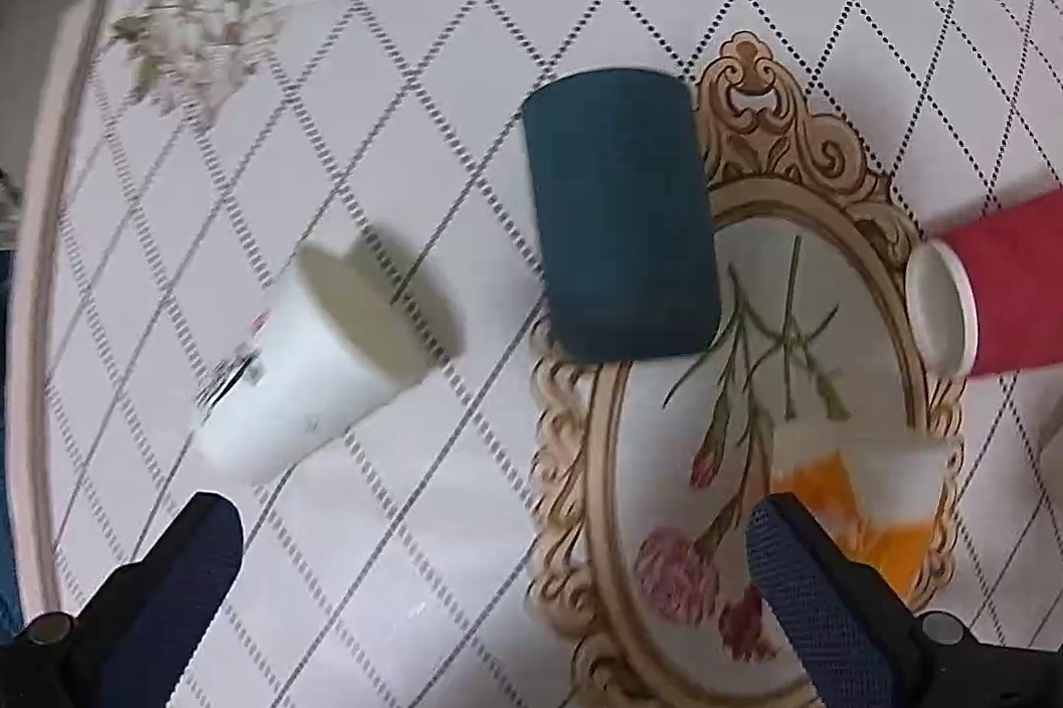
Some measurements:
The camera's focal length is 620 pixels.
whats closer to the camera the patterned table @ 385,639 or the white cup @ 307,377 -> the white cup
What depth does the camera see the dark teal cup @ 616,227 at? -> around 21.4 cm
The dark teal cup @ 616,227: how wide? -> around 6.6 cm
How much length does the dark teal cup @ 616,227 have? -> around 11.0 cm
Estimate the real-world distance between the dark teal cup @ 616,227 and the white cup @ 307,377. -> around 12.4 cm
